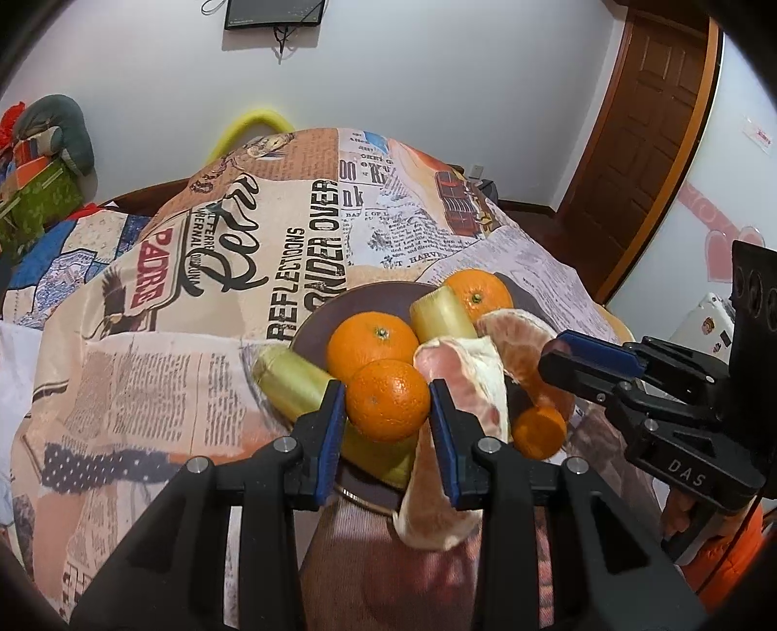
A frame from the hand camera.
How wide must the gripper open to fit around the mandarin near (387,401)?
~1.2 inches
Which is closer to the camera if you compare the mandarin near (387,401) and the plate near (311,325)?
the mandarin
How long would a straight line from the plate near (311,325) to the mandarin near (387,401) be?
~5.1 inches
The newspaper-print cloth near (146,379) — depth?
~6.2 inches
